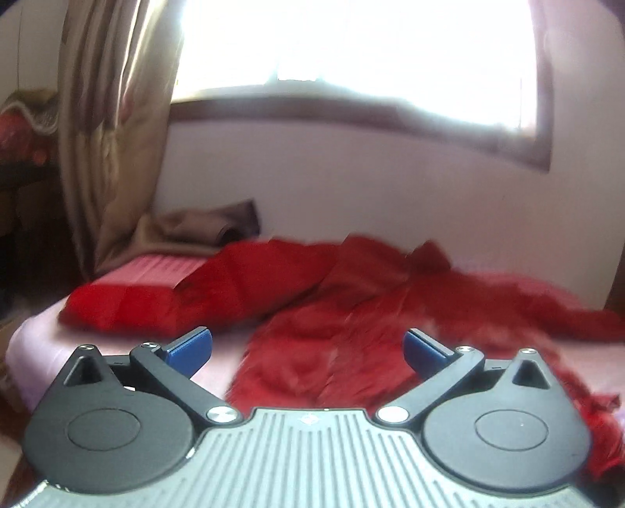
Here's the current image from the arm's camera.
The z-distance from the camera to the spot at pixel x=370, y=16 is 60 centimetres.
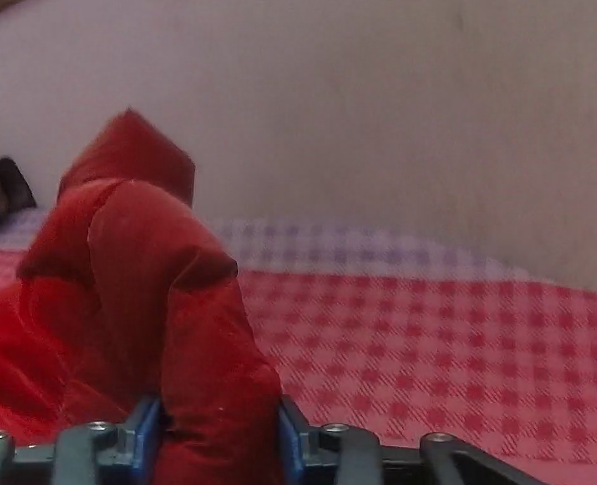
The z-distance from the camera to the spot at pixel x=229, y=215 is 52 centimetres.
